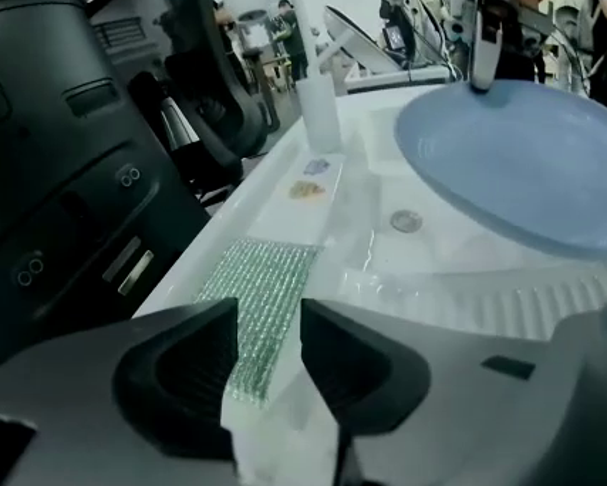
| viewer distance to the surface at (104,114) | 9.1 inches |
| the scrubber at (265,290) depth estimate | 6.5 inches |
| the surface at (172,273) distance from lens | 6.7 inches |
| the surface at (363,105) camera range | 16.8 inches |
